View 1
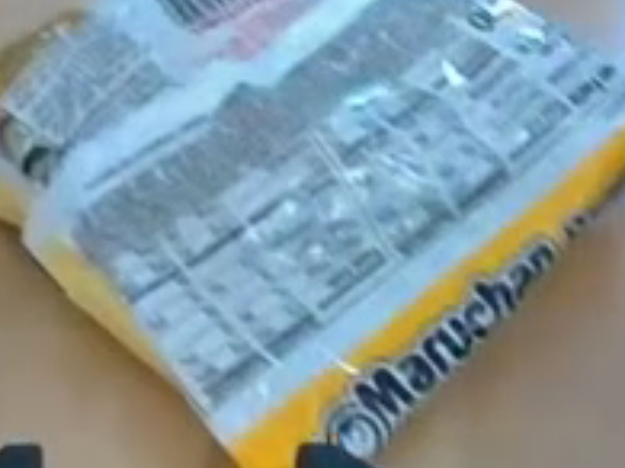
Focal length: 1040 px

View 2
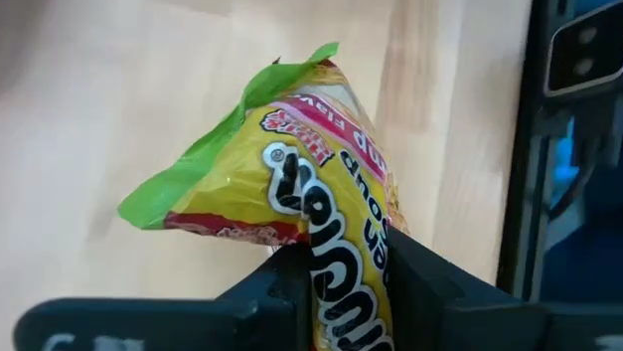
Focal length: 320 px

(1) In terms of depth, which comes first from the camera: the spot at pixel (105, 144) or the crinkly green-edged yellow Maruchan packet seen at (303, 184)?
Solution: That would be the crinkly green-edged yellow Maruchan packet seen at (303, 184).
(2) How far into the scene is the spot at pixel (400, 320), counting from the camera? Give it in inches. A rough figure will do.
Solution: Looks like 3 in.
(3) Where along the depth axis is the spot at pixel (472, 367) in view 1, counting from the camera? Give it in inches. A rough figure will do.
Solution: Approximately 9 in.
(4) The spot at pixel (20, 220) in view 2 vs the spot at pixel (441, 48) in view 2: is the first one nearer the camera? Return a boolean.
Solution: True
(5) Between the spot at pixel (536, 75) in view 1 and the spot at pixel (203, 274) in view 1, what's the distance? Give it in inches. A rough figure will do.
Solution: About 3 in, straight-line.
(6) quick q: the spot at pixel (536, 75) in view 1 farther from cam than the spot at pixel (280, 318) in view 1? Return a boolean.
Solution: True
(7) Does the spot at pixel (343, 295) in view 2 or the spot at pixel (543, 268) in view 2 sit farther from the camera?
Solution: The spot at pixel (543, 268) in view 2 is further away.
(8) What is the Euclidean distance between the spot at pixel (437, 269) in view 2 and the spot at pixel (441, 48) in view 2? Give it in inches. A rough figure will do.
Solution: roughly 8 in
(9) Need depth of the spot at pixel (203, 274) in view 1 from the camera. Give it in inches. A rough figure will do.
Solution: Its depth is about 8 in.
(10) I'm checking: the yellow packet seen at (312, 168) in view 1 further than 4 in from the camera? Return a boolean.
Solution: True
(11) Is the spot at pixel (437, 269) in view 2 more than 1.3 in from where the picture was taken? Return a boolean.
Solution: True
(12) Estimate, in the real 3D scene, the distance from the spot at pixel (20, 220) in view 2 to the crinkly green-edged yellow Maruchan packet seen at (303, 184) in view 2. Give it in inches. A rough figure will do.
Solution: Estimated: 7 in.
